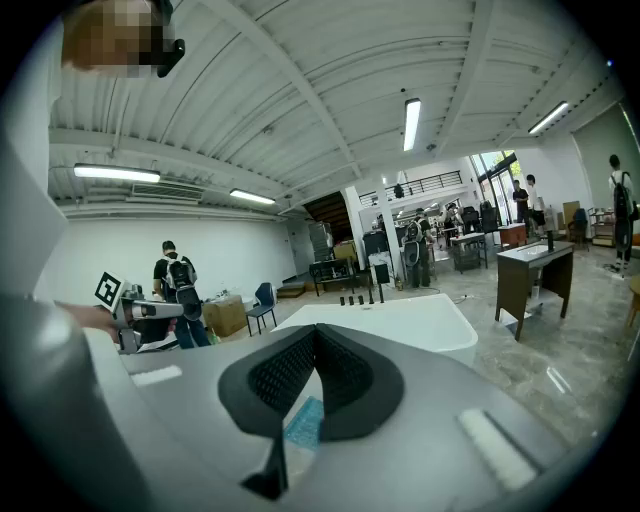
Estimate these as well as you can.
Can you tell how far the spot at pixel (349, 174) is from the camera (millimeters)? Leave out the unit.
3575

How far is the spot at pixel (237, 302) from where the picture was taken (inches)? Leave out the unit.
108.0

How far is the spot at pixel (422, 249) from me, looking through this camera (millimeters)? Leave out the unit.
2548

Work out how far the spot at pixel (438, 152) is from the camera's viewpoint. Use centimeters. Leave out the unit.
247.0

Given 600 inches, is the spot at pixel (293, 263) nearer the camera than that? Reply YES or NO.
YES

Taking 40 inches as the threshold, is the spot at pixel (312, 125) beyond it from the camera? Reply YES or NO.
YES

